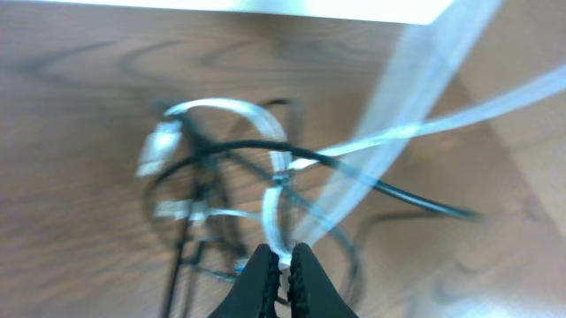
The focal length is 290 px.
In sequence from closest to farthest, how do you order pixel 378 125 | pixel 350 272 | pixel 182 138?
1. pixel 182 138
2. pixel 350 272
3. pixel 378 125

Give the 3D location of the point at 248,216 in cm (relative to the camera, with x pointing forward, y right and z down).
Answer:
(34.6, -4.5, 6.9)

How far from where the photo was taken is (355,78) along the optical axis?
1.858 feet

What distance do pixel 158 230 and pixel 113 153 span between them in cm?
9.8

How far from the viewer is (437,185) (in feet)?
1.759

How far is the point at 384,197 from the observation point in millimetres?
462

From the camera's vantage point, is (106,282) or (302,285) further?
(106,282)

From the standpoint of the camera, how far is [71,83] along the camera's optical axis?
320 millimetres

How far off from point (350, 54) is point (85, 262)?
0.557 m

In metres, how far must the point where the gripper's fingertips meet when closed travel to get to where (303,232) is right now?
0.282

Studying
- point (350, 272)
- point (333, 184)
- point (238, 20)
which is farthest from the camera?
point (238, 20)

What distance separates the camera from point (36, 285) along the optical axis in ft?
0.783

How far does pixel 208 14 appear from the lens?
1.517 ft

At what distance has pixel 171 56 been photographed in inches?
15.57

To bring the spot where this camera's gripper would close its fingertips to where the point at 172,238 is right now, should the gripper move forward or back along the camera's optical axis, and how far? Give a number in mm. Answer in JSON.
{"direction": "forward", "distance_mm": 205}

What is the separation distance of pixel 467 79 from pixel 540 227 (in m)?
0.402

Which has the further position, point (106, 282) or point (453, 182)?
point (453, 182)

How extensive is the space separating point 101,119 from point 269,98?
225 mm

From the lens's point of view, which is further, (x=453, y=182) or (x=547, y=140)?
(x=547, y=140)

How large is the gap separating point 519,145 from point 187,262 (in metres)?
0.816

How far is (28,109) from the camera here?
0.953 ft

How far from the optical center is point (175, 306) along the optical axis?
27.6 centimetres

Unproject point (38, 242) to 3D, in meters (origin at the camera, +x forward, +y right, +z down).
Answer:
(0.251, -0.218, 0.073)

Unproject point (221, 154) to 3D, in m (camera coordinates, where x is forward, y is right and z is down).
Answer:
(0.366, -0.081, -0.007)

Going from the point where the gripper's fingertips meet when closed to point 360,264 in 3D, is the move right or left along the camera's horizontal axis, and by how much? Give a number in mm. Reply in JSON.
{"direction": "right", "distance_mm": 103}

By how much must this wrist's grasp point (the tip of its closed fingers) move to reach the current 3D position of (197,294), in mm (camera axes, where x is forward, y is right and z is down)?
(193, -88, 103)

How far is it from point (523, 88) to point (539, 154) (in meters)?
0.162
